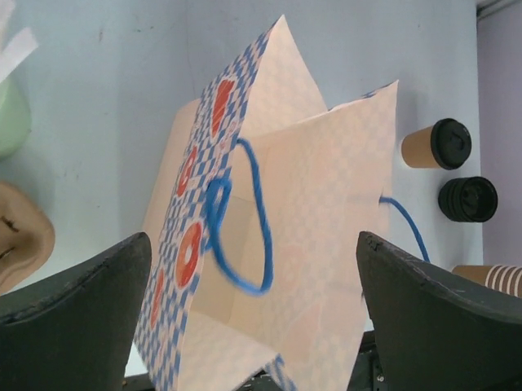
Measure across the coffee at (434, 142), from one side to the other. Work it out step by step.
Physical size ≈ 7.9 cm
Edges: (427, 127), (447, 169)
Size in pixels = √((447 - 427)² + (169 - 127)²) = 47 px
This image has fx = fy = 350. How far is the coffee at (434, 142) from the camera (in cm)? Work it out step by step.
Distance = focal length · physical size / size in pixels = 350 · 7.9 / 47 = 58.8 cm
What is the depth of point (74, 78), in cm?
42.9
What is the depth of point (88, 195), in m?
0.431
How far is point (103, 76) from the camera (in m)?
0.444
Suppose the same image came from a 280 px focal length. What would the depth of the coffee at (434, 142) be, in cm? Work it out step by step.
Distance = focal length · physical size / size in pixels = 280 · 7.9 / 47 = 47.1 cm
